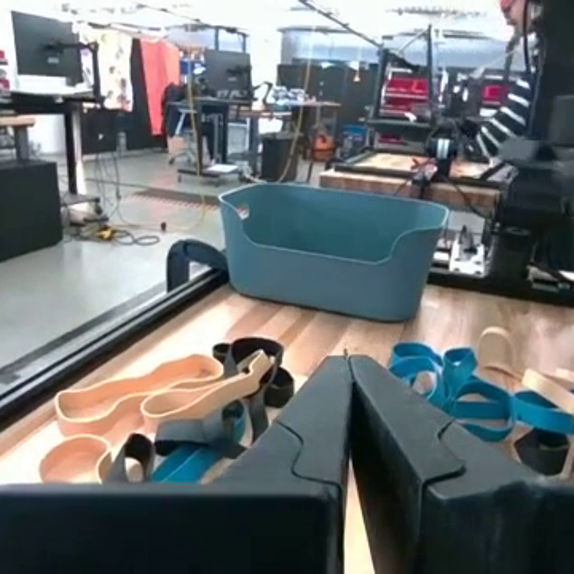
How wide should I open the fingers to get around the teal basket at pixel (335, 236) (cm)? Answer in JSON.
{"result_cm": 24.3}
Work out how far the teal basket at pixel (335, 236) is from the camera's viewpoint. In cm, please. Answer in JSON.
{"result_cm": 76.7}
